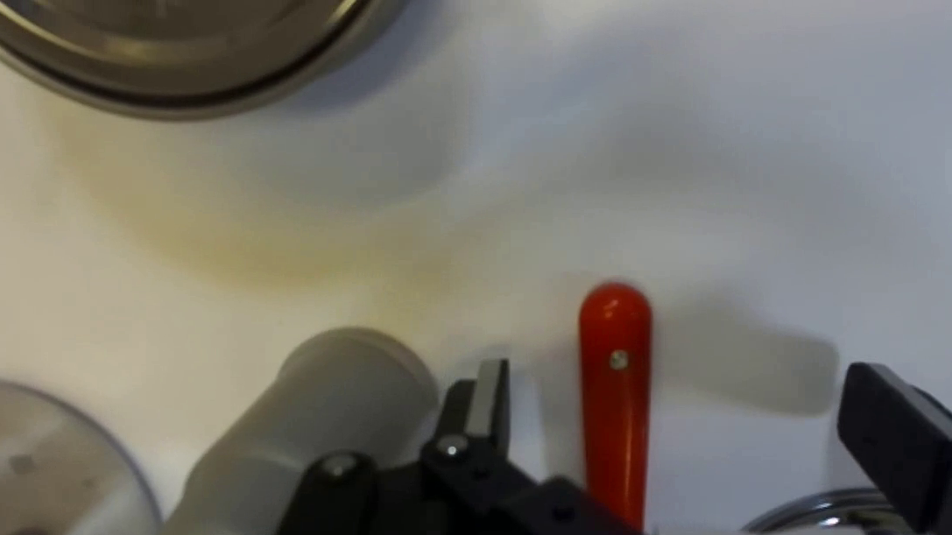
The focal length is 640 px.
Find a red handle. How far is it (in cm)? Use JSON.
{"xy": [617, 402], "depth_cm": 16.2}
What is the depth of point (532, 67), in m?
0.150
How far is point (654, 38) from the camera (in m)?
0.146
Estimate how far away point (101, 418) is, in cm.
18.9
